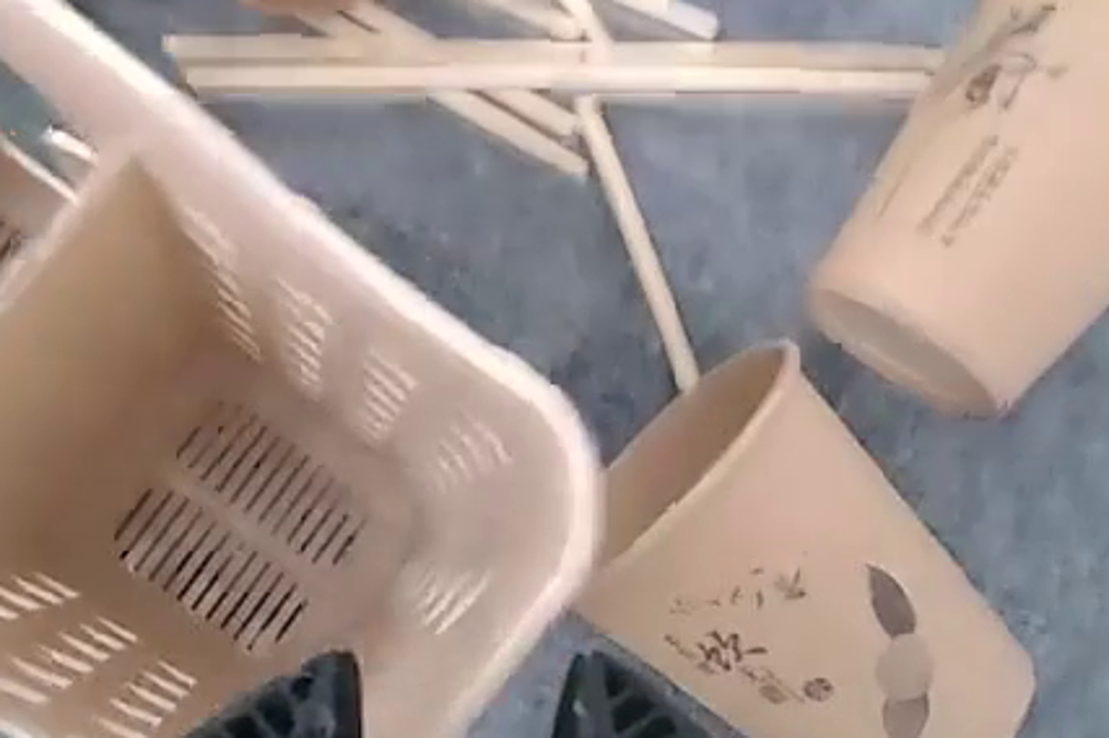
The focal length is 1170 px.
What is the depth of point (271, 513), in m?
0.28
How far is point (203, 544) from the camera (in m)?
0.28
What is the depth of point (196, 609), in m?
0.28
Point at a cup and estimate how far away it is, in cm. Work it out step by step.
Location: (801, 601)
Edge pixels: (689, 693), (918, 518)
Size in the image = sqrt((918 - 689)**2 + (693 - 518)**2) = 288 px
Actual size ~ 5.9 cm
Depth = focal length * actual size / size in the image = 1170 * 5.9 / 288 = 24.0 cm
